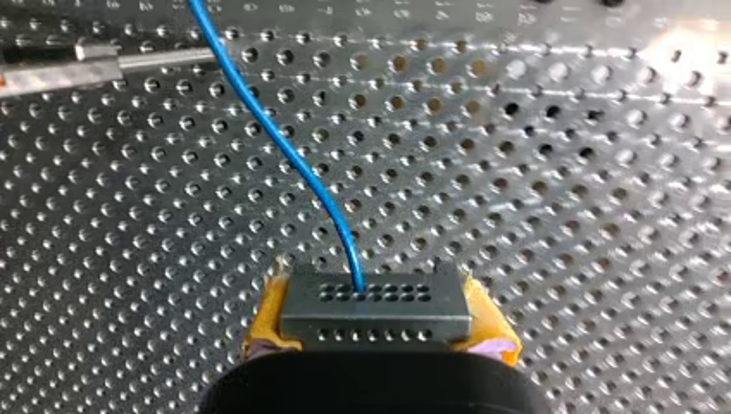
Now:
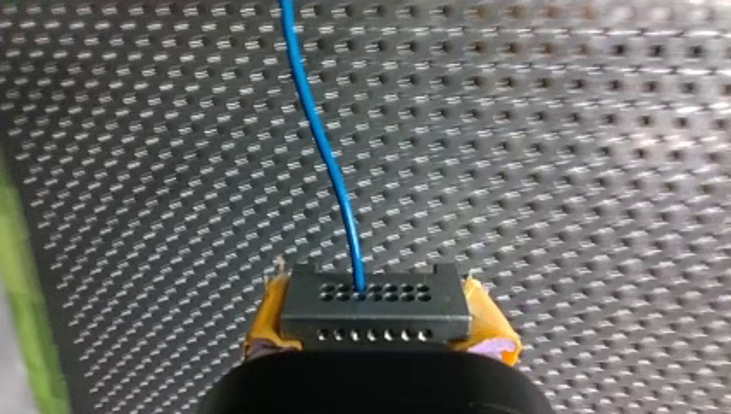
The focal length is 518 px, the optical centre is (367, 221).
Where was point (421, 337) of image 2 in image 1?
moved
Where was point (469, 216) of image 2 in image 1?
hidden
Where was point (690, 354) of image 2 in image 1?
out of view
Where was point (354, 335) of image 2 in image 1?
moved
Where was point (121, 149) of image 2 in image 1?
out of view
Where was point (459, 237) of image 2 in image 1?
hidden
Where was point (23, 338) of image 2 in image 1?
out of view
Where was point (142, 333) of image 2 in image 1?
out of view
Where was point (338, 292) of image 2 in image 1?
on the gripper
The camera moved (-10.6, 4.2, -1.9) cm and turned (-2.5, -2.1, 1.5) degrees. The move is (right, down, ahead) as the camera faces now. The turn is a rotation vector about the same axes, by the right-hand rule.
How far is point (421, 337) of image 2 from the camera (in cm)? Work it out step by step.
Match in image 1: it moved, so can't triangulate
Depth ≈ 11.9 cm
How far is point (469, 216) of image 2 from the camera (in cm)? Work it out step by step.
Match in image 1: hidden, so can't triangulate
Depth ≈ 35.6 cm
